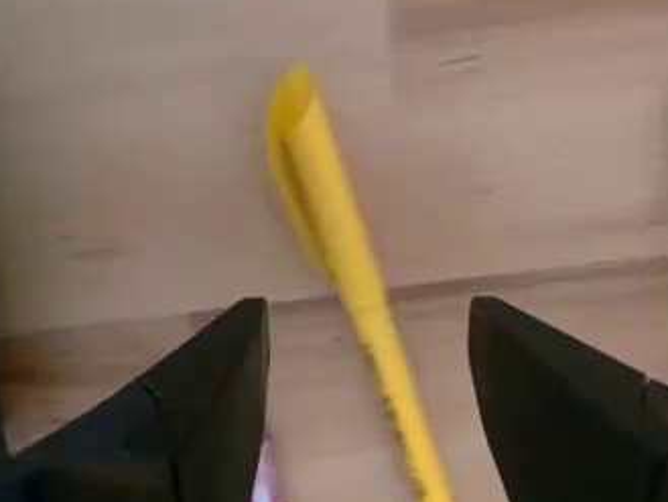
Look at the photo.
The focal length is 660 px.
Q1. Determine how far the end effector tips are from the short yellow marker located at column 340, row 253. Answer in centimetres.
A1. Around 6.2 cm.

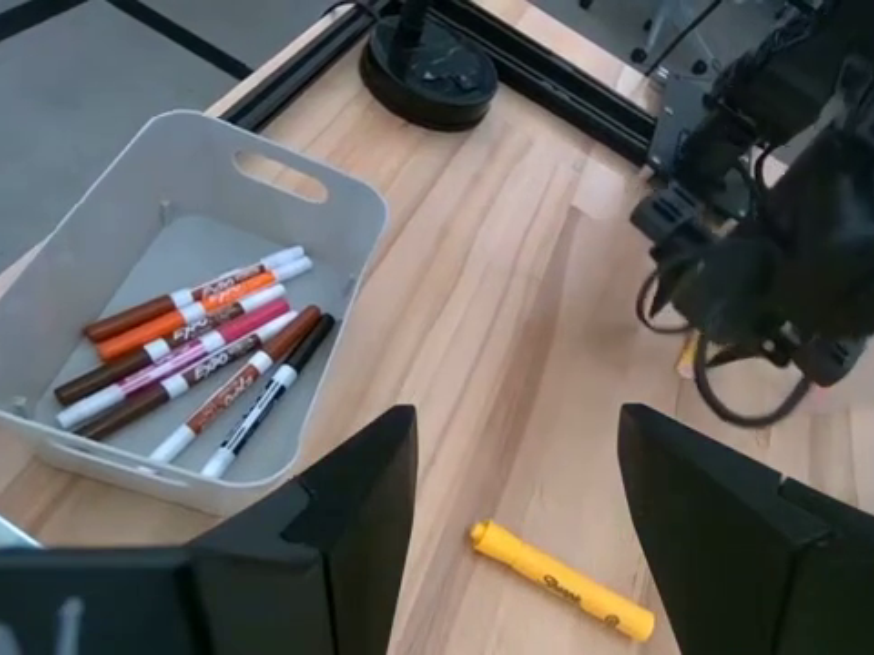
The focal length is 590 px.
Q2. Determine how far the end effector tips are from the white bin located at column 46, row 273. Answer in centimetres.
A2. Around 26.1 cm.

